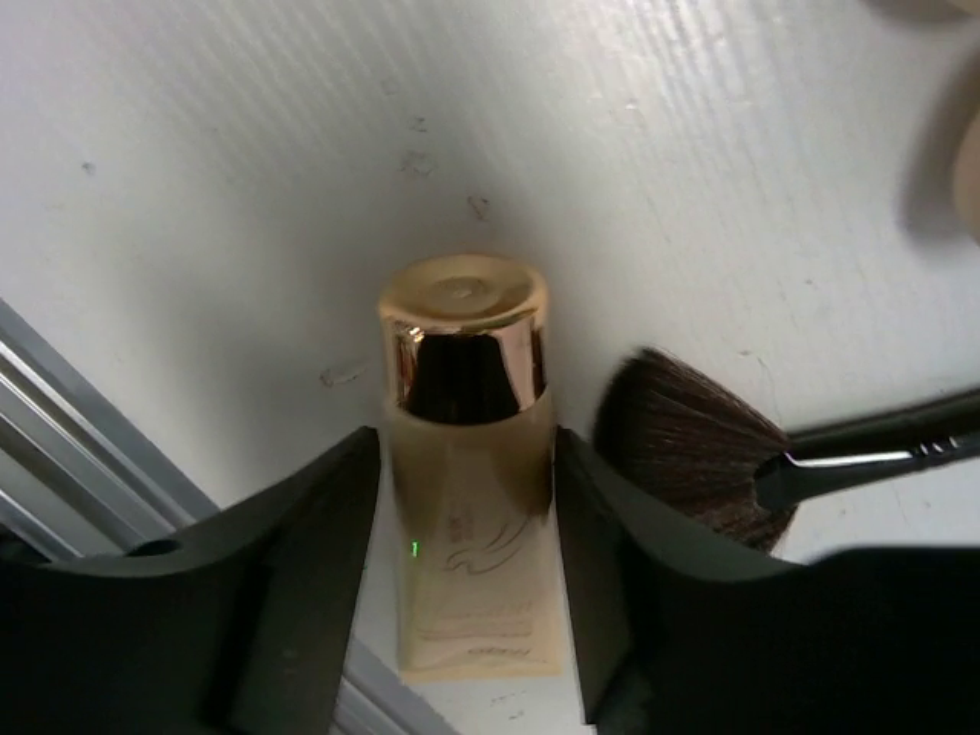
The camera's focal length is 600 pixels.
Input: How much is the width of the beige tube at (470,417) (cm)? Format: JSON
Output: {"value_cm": 3.5}
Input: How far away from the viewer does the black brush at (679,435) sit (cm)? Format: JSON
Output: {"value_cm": 14.5}
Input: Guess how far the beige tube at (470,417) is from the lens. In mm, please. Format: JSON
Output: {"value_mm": 118}
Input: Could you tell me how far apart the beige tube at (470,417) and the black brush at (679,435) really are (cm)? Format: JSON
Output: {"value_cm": 5.7}
